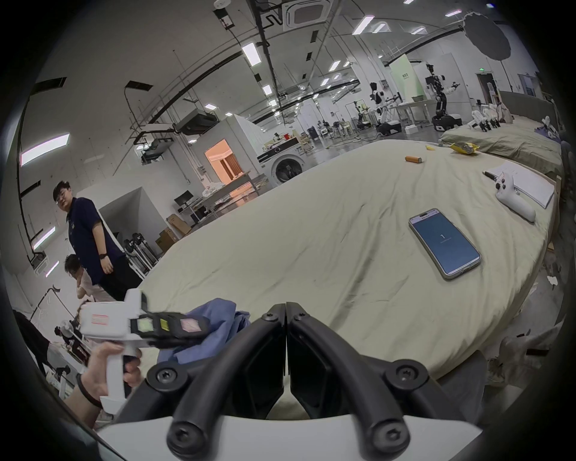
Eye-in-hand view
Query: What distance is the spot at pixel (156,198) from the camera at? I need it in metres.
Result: 4.765 m
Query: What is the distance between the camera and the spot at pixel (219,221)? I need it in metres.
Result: 1.175 m
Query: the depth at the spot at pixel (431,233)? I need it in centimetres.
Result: 22.6 cm
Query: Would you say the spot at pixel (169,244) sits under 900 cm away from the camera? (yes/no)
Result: yes
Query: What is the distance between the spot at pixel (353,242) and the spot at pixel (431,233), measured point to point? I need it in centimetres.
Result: 15.8 cm
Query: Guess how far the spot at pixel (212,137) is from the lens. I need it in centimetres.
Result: 612.2 cm
